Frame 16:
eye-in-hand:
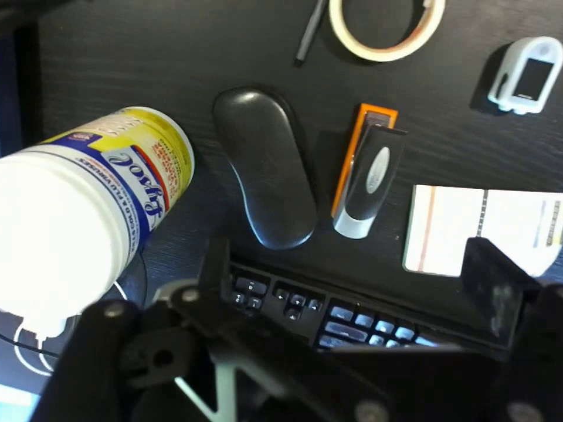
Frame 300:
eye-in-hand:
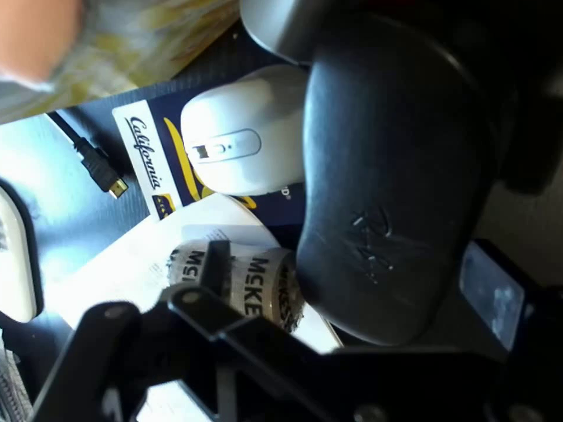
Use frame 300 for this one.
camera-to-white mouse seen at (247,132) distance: 21 centimeters
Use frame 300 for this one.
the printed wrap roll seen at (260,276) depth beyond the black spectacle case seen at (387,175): 10 centimeters
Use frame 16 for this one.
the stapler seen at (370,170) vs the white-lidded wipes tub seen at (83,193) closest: the white-lidded wipes tub
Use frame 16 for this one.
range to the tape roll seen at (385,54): 38 centimeters
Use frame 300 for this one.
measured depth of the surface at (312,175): 16 centimeters
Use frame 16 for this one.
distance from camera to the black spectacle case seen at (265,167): 40 centimeters
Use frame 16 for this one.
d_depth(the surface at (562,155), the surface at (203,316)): 32 centimeters
